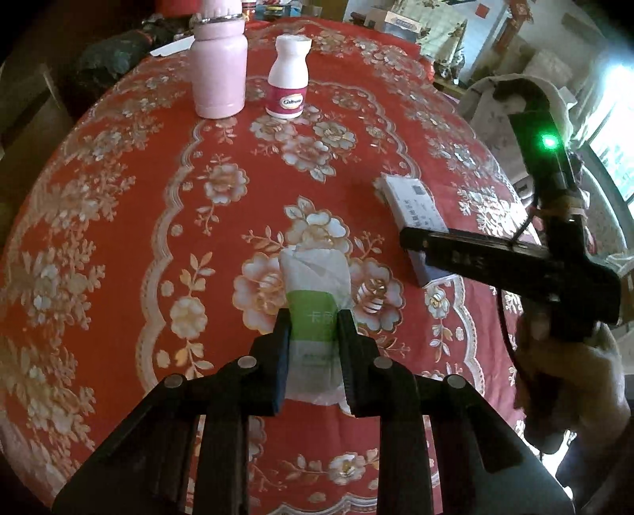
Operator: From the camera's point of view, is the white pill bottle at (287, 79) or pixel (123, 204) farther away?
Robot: the white pill bottle at (287, 79)
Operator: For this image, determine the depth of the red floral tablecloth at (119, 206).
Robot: around 18 cm
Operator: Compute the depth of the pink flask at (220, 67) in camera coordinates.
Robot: around 19 cm
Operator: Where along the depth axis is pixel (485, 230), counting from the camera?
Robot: around 25 cm
